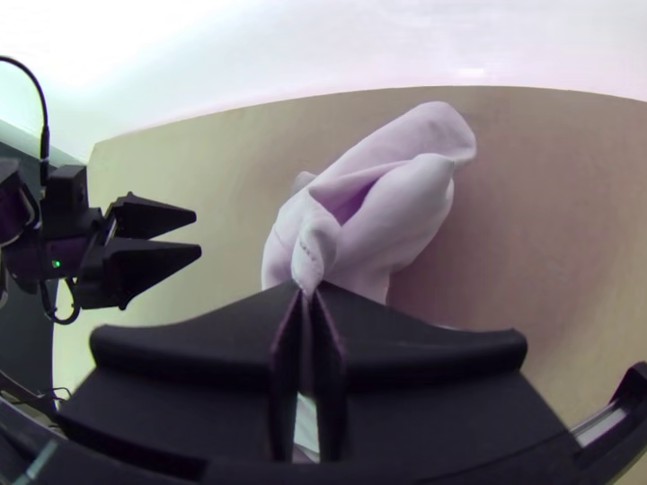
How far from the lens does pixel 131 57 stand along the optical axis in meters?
0.33

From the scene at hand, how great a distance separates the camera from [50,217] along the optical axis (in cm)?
19.2

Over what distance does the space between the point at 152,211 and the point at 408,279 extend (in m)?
0.25

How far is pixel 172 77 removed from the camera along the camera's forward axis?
0.37 meters

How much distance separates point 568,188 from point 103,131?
2.911ft

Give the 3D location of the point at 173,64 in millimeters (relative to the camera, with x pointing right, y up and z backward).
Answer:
(-210, 246, -342)

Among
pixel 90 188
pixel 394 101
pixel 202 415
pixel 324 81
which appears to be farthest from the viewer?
pixel 90 188

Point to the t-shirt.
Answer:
[409,198]

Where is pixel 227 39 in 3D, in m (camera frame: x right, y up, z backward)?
(-0.112, 0.237, -0.292)

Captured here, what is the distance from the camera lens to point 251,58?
12.77 inches

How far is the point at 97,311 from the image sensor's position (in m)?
0.47

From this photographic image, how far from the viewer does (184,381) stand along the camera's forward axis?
0.04 m

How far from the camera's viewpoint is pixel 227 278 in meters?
0.34

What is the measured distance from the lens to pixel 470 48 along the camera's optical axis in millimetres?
242

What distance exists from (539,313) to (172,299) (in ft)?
1.34

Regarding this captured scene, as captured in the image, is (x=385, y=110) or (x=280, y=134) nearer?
(x=385, y=110)

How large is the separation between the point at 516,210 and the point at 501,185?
25 mm

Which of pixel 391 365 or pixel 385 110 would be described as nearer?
pixel 391 365
